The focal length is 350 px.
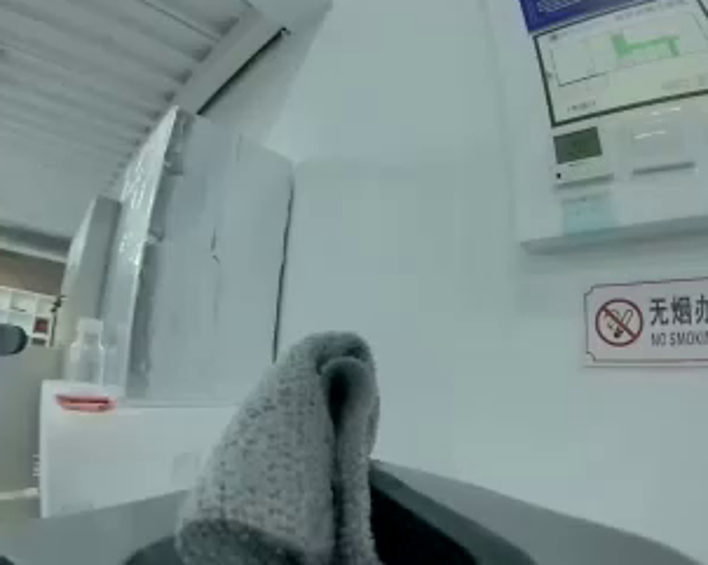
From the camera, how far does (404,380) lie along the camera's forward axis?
2.061ft

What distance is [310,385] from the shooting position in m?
0.09

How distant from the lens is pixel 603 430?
0.40 meters

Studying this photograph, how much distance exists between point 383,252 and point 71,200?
4.25m

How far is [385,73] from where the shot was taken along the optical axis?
847mm

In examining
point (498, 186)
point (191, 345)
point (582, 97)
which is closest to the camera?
point (582, 97)

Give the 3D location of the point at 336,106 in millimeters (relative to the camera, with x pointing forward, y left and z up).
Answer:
(951, 49, 508)

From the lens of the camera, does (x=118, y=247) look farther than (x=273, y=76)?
No

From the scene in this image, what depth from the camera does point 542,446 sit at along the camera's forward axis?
17.79 inches

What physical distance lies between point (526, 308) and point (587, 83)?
1.226ft

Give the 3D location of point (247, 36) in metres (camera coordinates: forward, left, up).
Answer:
(1.383, 0.484, 1.134)

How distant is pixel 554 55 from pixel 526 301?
42.8 centimetres

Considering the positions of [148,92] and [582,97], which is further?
[148,92]

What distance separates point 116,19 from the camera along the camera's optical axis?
137.7 centimetres

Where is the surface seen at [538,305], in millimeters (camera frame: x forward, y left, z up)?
(506, -282, -36)

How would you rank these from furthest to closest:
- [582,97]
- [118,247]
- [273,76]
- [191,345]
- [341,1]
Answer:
[273,76], [341,1], [118,247], [191,345], [582,97]

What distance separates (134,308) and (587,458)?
0.82 meters

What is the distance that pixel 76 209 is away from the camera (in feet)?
11.59

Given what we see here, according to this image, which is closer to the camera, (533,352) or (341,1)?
(533,352)

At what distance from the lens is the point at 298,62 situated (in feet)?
3.87

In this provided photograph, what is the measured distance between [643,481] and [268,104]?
4.890ft

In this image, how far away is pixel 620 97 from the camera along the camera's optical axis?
418 mm

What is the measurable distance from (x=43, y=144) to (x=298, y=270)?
10.226ft
